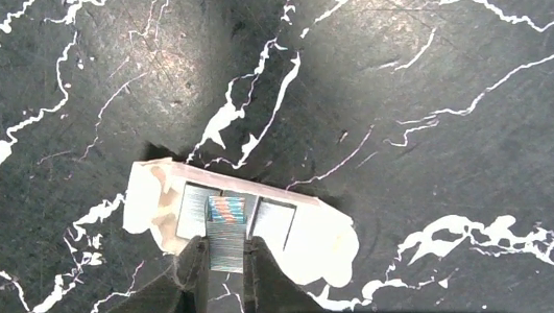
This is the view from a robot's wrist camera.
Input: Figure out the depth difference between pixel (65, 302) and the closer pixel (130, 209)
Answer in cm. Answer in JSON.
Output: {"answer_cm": 3.1}
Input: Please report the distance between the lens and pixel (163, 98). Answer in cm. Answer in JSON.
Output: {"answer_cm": 14.9}
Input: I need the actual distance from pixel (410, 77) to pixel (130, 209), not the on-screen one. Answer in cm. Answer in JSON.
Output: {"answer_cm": 10.2}
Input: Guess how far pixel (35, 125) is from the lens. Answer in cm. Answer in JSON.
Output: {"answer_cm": 15.2}
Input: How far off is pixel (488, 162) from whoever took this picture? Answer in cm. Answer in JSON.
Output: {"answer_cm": 16.0}
